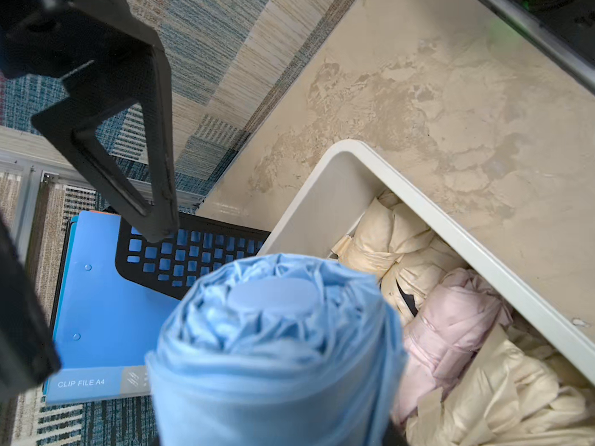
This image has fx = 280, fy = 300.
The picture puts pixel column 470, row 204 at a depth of 32.7 cm.
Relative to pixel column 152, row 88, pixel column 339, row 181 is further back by 20.1 cm.
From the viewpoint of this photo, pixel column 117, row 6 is 9.3 cm away.
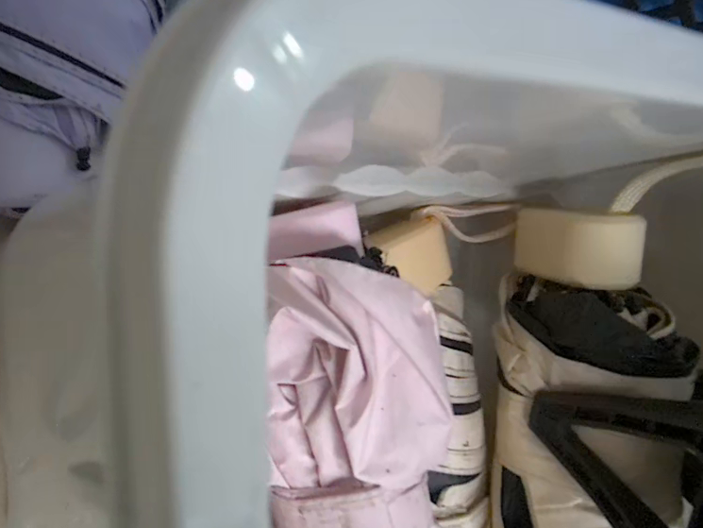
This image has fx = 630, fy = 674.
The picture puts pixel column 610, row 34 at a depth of 11.7 cm.
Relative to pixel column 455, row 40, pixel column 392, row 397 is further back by 10.1 cm.
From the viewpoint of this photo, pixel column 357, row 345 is 17.9 cm away.
